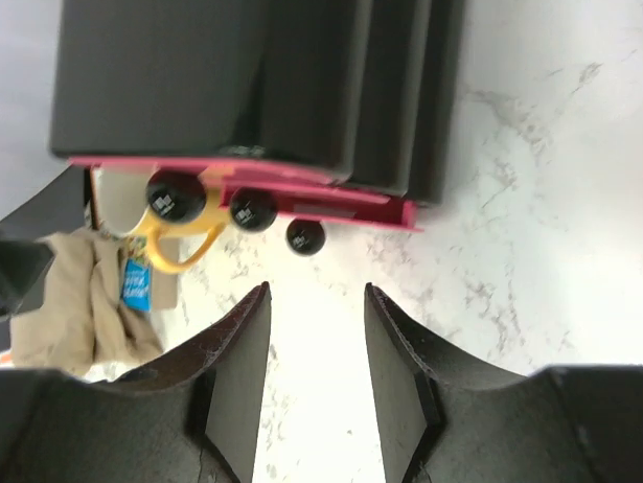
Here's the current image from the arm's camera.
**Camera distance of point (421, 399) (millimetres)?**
It's 66 mm away.

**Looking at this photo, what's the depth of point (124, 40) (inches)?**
Somewhere near 7.3 in.

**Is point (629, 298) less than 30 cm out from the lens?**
yes

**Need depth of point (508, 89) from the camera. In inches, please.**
10.5 in from the camera.

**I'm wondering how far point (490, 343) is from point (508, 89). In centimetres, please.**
I get 16.8 cm.

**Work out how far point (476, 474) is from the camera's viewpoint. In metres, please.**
Depth: 0.052 m.

